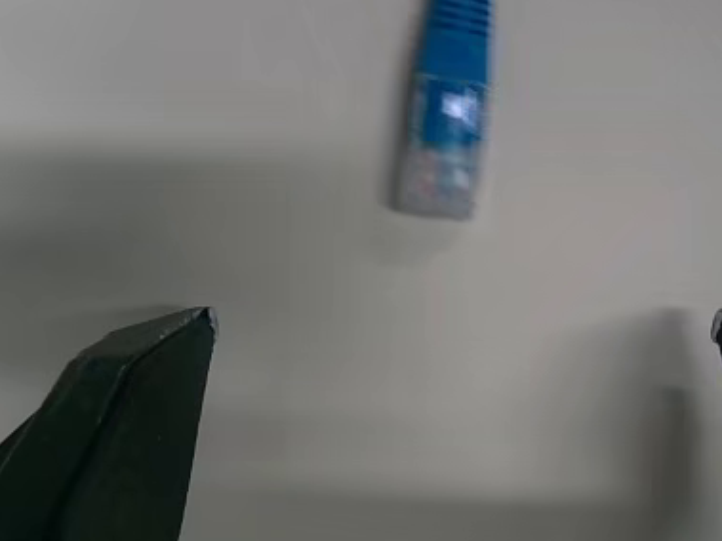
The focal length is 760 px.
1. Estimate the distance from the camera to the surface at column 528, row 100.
The surface at column 528, row 100 has a depth from the camera of 0.115 m.
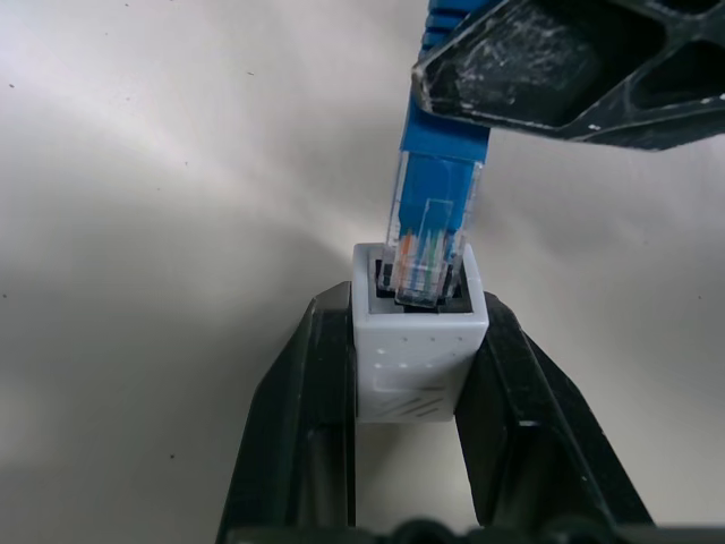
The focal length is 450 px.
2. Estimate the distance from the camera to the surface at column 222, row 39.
The surface at column 222, row 39 has a depth from the camera of 0.128 m.
